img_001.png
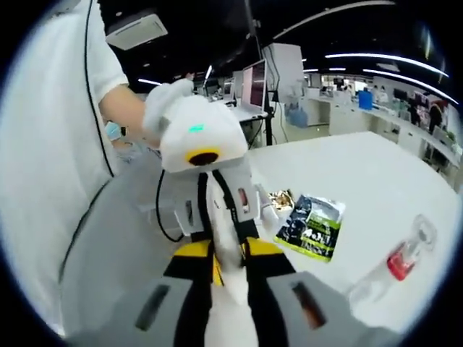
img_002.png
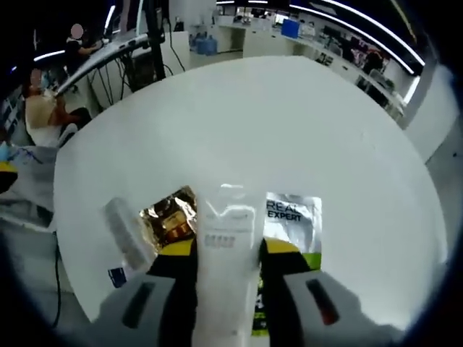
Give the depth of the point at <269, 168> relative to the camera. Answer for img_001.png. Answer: Around 47.4 cm
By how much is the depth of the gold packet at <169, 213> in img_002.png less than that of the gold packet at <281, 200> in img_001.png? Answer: 19.6 cm
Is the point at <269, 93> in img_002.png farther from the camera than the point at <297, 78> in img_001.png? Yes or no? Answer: No
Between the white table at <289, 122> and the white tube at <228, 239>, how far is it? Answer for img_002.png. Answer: Around 20.9 cm
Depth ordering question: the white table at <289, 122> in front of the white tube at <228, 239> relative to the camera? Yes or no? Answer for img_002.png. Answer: No
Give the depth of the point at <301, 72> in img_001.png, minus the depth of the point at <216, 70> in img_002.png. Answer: 317.5 cm
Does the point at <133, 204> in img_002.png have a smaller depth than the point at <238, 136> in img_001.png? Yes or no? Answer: No
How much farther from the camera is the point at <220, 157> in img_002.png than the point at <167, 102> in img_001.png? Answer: 8.4 cm
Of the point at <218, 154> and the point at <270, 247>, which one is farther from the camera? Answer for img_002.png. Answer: The point at <218, 154>
